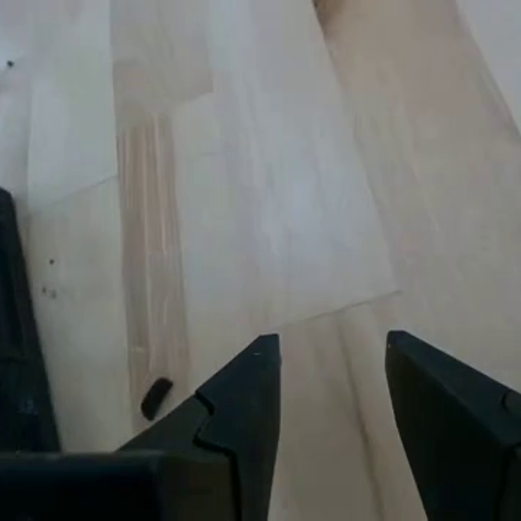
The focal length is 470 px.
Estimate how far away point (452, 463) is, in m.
0.072
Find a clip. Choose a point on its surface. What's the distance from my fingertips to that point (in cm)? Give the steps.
Where the fingertips would meet: at (329, 348), depth ≈ 11.0 cm
Clip: at (155, 391), depth ≈ 14.9 cm
Forward = object depth − fingertip depth = 14.9 − 11.0 = 3.9 cm
Right of the fingertips ≈ -5.2 cm
Down from the fingertips ≈ 2.1 cm
Total distance = √(forward² + right² + down²) = √(3.9² + (-5.2)² + 2.1²) = 6.8 cm
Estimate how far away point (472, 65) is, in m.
0.149
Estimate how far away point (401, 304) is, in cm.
13.2
